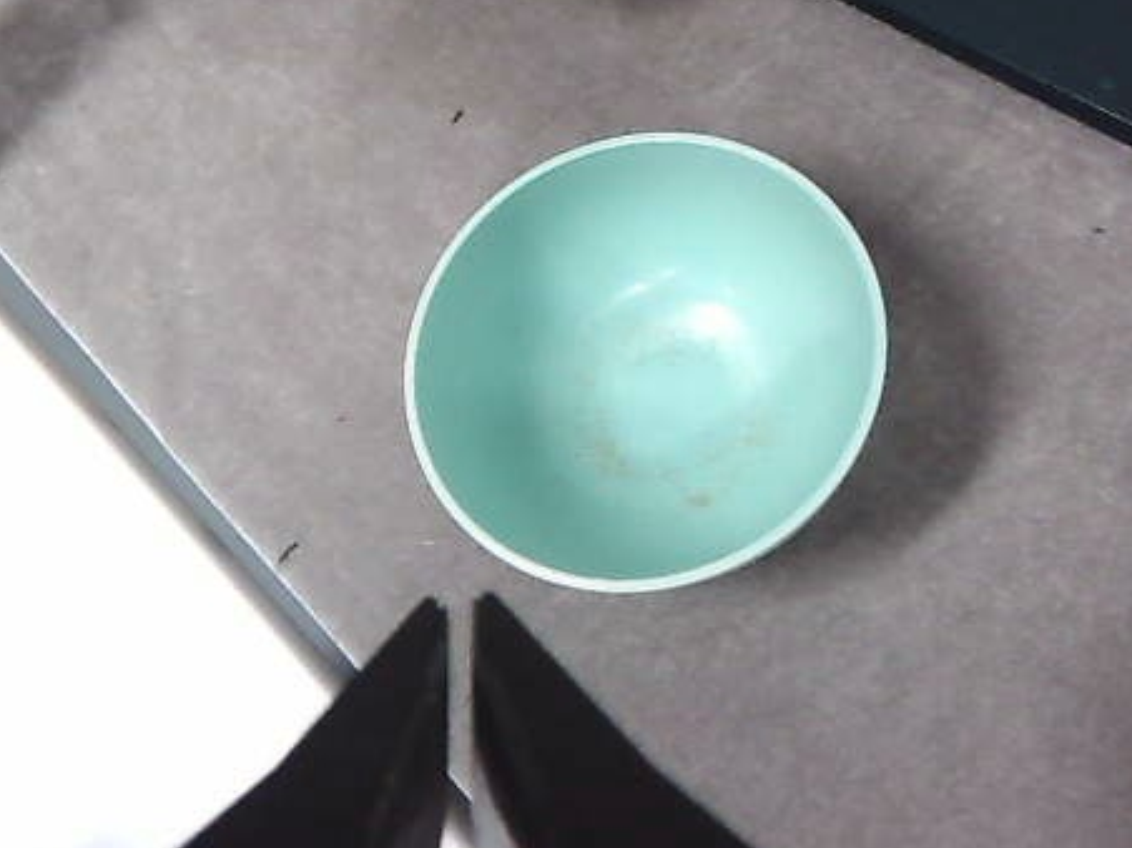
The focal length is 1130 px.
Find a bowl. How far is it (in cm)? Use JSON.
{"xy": [648, 339], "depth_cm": 33.4}
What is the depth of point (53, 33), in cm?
48.0
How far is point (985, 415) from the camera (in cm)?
29.5
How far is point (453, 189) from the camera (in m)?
0.380
